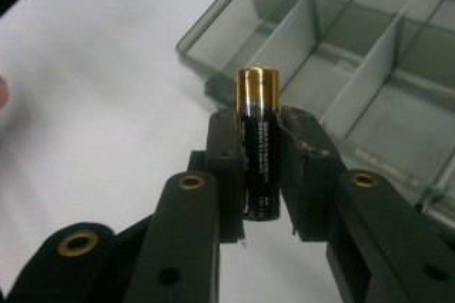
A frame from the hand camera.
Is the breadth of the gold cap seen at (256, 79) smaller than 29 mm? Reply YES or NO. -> YES.
